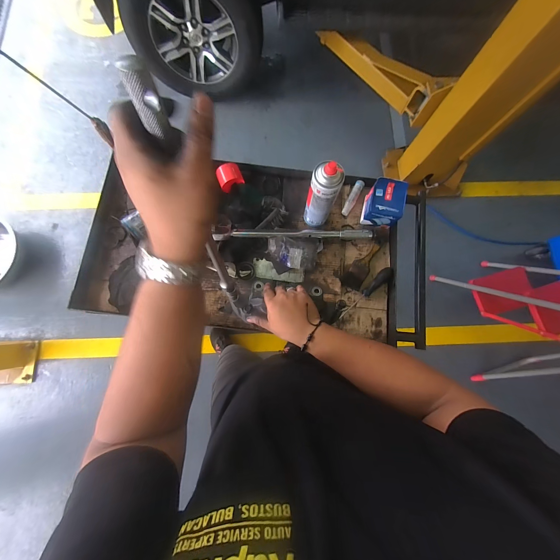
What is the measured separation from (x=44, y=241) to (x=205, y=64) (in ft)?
4.778

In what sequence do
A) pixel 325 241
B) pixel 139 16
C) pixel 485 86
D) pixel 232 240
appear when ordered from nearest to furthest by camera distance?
pixel 232 240
pixel 325 241
pixel 485 86
pixel 139 16

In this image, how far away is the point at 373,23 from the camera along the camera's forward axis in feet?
4.604

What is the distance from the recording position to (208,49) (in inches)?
56.27

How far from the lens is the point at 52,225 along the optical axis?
1.469 meters

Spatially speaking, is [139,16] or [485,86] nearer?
[485,86]

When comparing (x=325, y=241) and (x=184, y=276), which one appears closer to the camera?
(x=184, y=276)

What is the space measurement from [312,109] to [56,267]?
1.980 metres

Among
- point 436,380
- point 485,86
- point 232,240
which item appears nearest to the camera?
point 436,380

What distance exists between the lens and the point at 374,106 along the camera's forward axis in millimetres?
1617

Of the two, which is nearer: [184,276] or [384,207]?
[184,276]

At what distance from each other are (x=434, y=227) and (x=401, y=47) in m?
1.182

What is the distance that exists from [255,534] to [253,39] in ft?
6.630

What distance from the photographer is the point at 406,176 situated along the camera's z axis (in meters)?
1.594

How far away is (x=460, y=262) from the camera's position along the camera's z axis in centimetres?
148.0

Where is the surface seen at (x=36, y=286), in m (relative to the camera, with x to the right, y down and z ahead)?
(-1.447, 0.040, 1.427)

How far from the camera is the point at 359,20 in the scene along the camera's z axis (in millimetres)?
1406

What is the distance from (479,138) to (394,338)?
1.349m

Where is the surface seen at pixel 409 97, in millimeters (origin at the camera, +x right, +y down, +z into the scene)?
(733, -1029, 1356)

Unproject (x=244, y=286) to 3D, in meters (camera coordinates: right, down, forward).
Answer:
(-0.095, 0.018, 0.637)

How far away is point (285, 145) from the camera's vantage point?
68.49 inches

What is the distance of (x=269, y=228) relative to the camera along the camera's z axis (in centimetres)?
64.5

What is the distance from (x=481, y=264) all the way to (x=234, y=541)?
1.900 meters
